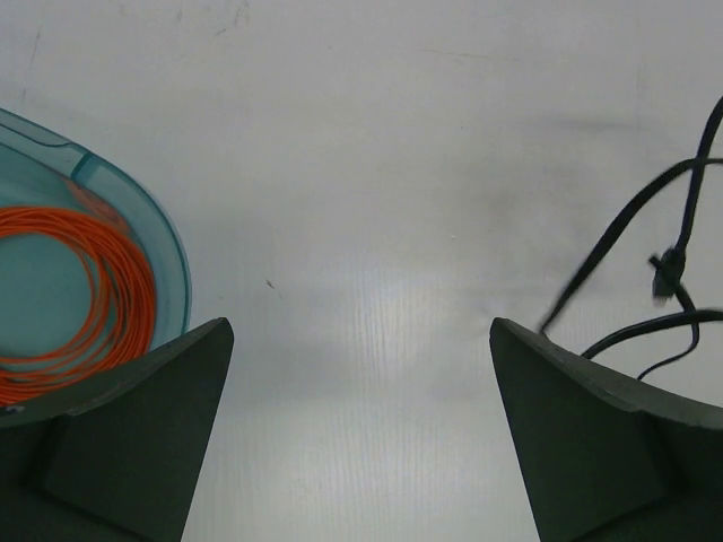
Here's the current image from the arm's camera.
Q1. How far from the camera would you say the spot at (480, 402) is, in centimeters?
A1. Approx. 32.1 cm.

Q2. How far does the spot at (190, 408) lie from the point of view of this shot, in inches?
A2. Approx. 4.5 in.

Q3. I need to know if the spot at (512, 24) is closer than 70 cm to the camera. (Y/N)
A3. Y.

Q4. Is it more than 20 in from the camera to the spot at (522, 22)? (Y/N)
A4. N.

